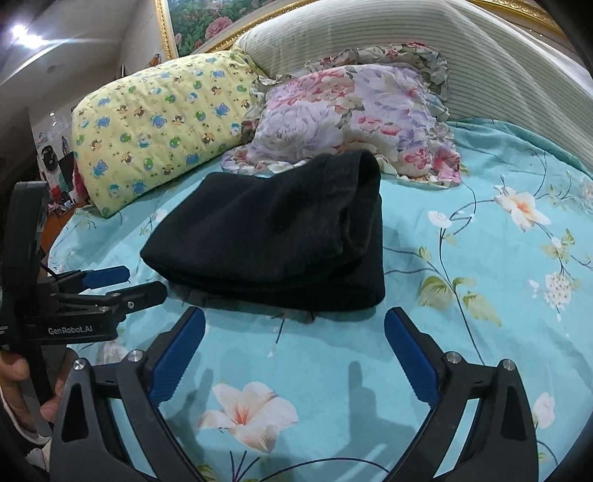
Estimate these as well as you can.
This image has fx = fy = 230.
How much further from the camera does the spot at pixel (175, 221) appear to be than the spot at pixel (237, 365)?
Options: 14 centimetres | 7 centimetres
7 centimetres
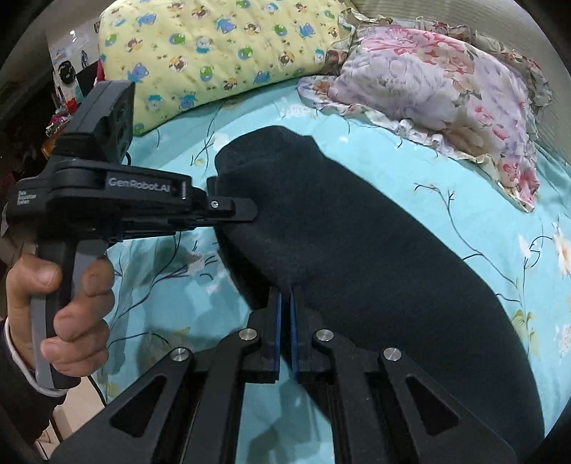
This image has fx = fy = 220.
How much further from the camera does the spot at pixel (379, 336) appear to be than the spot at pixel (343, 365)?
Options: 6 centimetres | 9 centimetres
6 centimetres
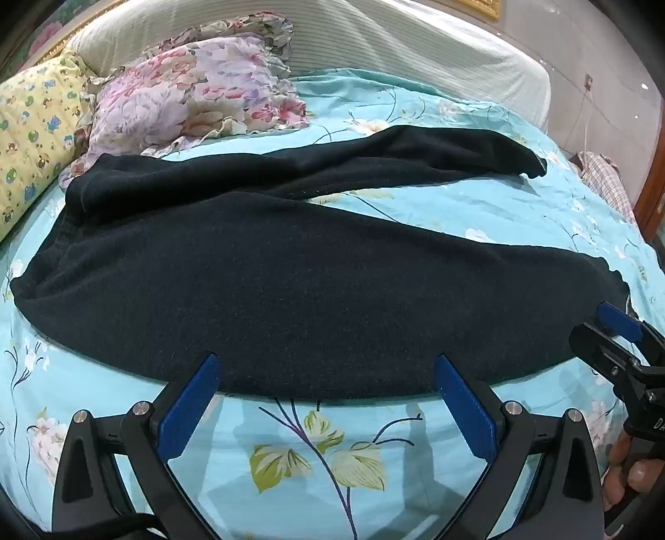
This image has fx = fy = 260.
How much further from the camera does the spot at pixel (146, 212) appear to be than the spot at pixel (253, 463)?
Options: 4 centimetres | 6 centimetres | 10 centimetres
10 centimetres
